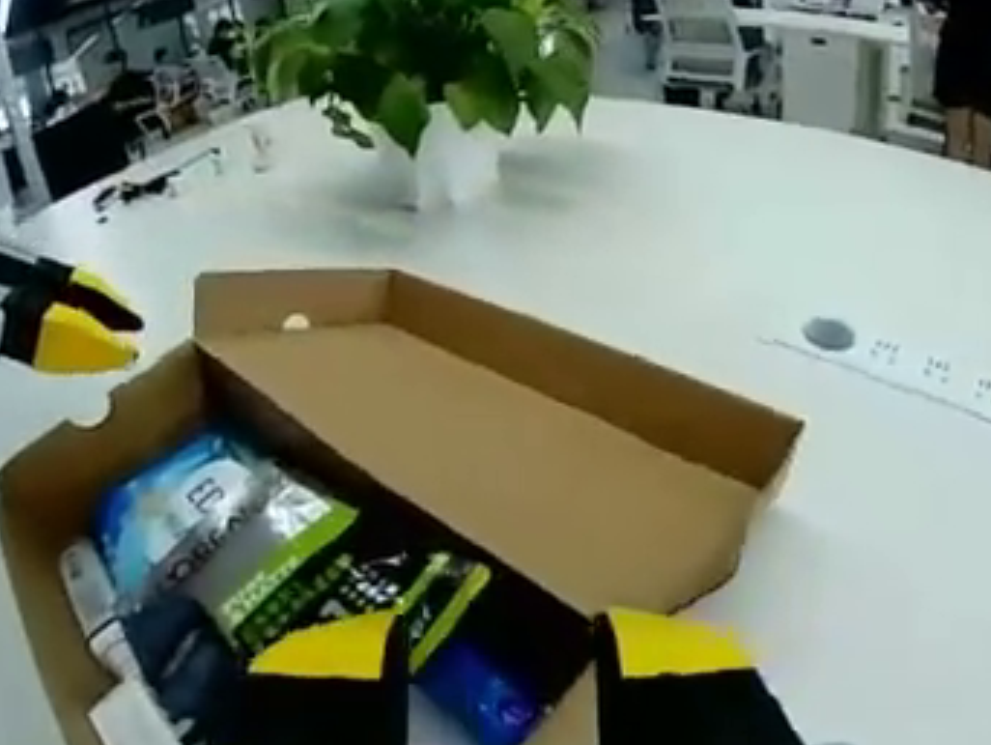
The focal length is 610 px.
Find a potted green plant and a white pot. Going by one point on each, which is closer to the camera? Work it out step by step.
Potted green plant: at (421, 56), depth: about 54.6 cm
White pot: at (453, 169), depth: about 66.3 cm
Compare the depths: 54.6 < 66.3
Closer to the camera: potted green plant
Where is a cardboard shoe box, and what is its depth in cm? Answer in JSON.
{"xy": [601, 473], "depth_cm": 26.8}
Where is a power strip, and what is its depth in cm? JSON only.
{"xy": [905, 366], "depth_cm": 35.7}
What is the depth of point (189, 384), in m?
0.33
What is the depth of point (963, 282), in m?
0.43
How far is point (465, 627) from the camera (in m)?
0.19
